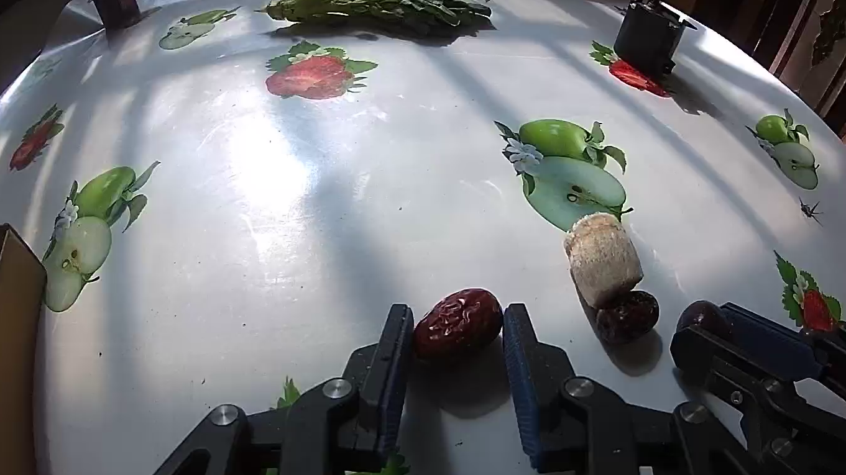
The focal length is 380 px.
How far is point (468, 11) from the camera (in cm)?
29.4
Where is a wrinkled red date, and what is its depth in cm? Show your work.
Location: (461, 324)
Endpoints: (442, 300), (470, 354)
Span in pixels = √((470 − 442)² + (354 − 300)²) = 61 px
True span ≈ 1.9 cm
Distance = focal length × true span / span in pixels = 380 × 1.9 / 61 = 11.8 cm
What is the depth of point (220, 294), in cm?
12.5
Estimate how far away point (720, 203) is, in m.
0.199
